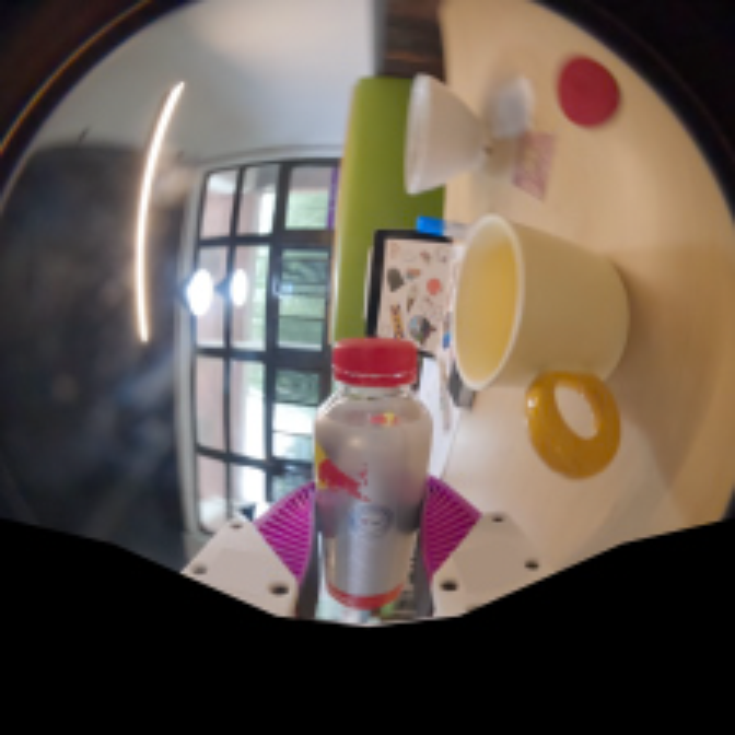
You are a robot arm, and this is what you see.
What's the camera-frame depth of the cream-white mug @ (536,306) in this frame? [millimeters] Around 97 millimeters.
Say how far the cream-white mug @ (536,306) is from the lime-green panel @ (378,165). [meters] About 1.106 meters apart.
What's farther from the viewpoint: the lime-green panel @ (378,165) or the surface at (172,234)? The surface at (172,234) is the farther one.
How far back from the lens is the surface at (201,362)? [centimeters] It's 296.8 centimeters away.
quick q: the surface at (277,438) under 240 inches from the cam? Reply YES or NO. YES
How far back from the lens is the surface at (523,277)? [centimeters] I'd say 9.6 centimeters.
